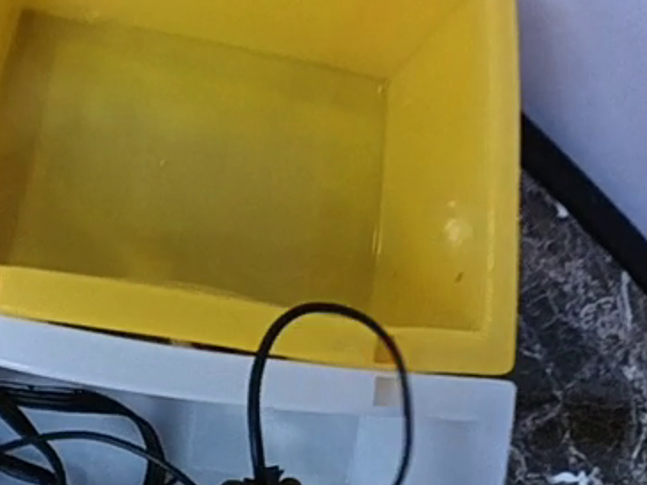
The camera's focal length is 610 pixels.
Checking pixel (16,116) against pixel (322,350), the farther from the camera turns out to be pixel (16,116).
From the viewpoint of this photo, pixel (623,196) is 10.9 inches away.
Along the camera's viewing axis, pixel (388,39) is 7.9 inches out.
A straight line from pixel (623,196) to pixel (493,427) would be 7.3 inches long.
Of pixel (171,36) and pixel (493,427), the one with the larger depth is pixel (171,36).
From the lens, pixel (27,391) is about 6.3 inches away.
Measured point to point, pixel (27,391) and pixel (322,350) are 3.7 inches apart.
